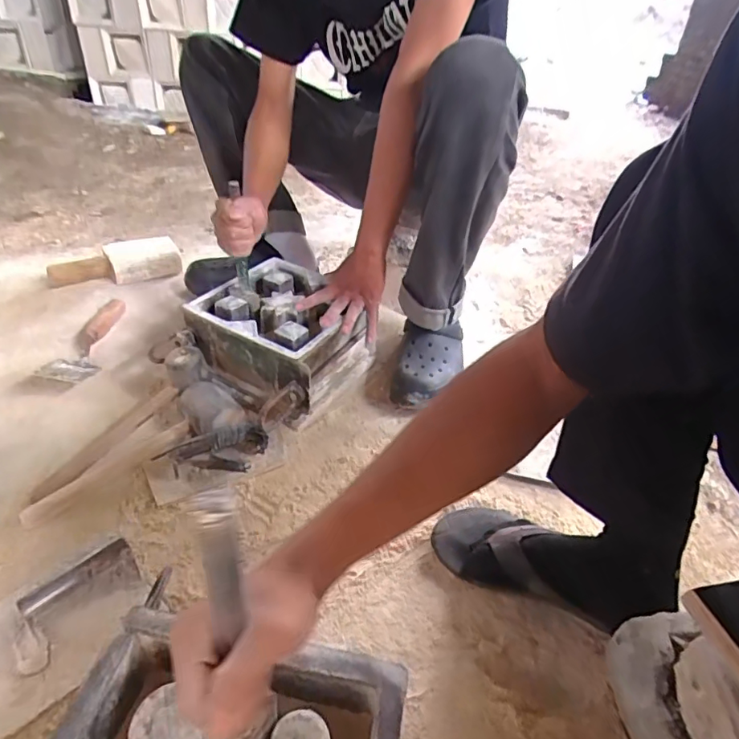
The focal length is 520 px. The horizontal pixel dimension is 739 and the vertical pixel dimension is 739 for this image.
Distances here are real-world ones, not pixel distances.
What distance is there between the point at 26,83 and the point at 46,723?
2253 millimetres

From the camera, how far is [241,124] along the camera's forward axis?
107.2 cm

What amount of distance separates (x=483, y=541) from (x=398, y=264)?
0.615 metres

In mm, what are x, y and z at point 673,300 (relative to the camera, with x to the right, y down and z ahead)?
(164, -38, 282)

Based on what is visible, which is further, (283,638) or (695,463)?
(695,463)

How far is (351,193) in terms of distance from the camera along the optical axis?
1089 millimetres

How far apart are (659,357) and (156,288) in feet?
3.152

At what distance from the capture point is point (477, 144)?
2.119 ft

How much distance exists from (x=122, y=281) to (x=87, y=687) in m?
0.796

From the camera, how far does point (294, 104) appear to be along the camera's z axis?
0.992 meters

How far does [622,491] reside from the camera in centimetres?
55.2

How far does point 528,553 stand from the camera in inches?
22.83

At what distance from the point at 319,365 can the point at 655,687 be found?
0.559m

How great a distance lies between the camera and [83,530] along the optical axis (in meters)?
0.625

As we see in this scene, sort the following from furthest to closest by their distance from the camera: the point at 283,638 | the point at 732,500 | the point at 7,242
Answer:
the point at 7,242
the point at 732,500
the point at 283,638

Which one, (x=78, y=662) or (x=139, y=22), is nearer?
(x=78, y=662)

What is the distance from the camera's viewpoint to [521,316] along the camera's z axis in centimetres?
117.1

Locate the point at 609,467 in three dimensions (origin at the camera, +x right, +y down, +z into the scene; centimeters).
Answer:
(25.6, 10.5, 55.8)

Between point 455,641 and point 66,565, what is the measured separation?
441 millimetres

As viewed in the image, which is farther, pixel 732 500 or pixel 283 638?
pixel 732 500

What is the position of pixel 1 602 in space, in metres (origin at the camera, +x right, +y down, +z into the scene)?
(-0.386, 0.245, 0.547)

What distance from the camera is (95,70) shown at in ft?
6.681

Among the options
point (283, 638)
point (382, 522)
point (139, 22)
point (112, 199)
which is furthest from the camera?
point (139, 22)
